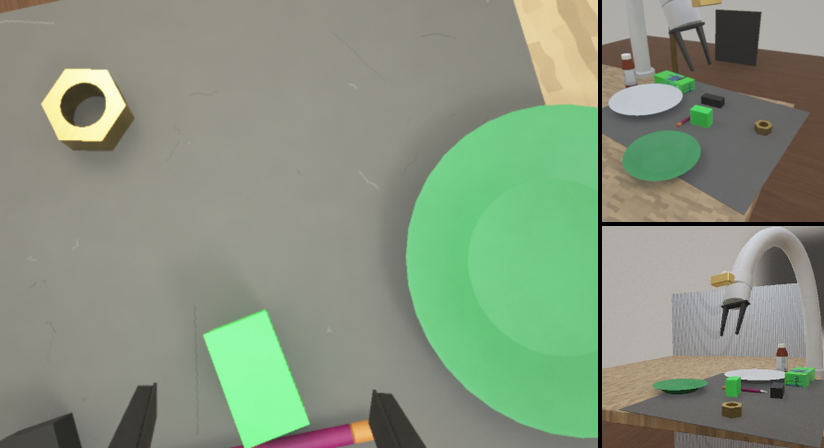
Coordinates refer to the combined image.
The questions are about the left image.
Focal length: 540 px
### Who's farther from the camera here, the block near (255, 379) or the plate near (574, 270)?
plate

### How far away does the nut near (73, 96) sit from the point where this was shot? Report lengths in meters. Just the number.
0.283

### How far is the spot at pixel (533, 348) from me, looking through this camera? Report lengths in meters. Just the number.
0.285

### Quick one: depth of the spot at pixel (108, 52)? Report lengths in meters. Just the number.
0.298

